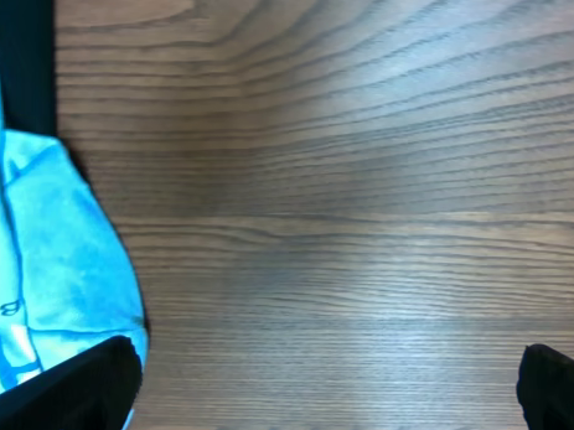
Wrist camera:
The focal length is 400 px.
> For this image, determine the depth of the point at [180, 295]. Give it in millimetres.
268
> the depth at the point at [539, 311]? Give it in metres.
0.245
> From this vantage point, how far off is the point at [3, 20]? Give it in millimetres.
211
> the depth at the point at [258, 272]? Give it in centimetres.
25.7
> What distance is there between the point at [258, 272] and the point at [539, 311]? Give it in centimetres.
18.4
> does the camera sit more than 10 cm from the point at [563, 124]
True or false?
true
